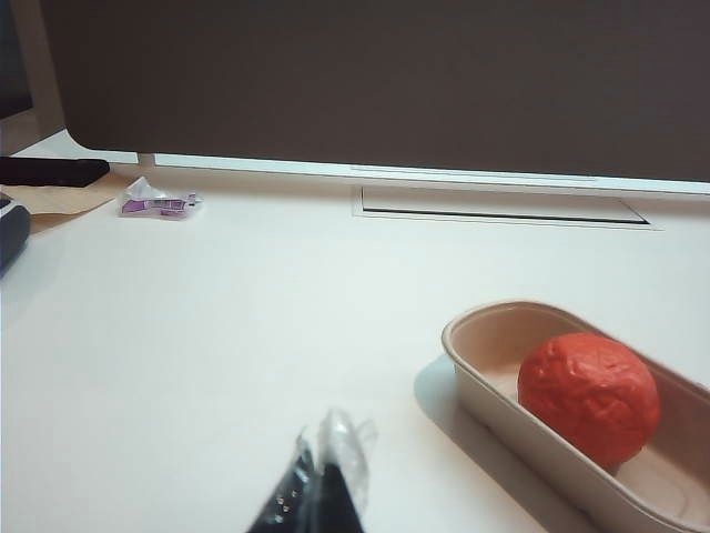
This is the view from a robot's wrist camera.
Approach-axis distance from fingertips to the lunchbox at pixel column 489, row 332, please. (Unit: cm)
It's 23.1 centimetres.
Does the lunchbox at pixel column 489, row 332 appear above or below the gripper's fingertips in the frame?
In the frame, the lunchbox at pixel column 489, row 332 is above the gripper's fingertips.
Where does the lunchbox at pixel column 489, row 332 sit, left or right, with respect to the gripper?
Easy: right.
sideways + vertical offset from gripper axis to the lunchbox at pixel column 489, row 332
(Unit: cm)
Go 9.7 centimetres right and 13.7 centimetres down.
